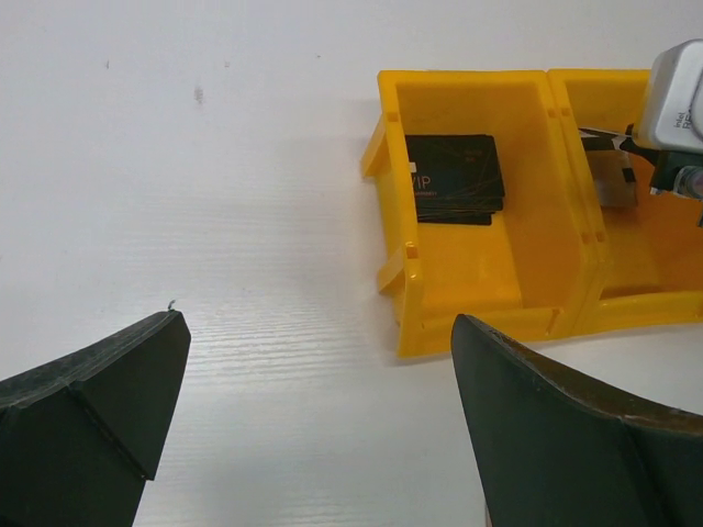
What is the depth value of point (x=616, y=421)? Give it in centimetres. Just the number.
6.7
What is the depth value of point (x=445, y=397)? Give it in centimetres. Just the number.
33.2
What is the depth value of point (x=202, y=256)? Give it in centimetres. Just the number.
33.0
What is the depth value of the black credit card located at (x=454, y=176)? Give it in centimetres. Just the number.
36.9
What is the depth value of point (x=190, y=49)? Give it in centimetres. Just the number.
37.6
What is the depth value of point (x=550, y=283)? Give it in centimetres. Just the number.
32.6
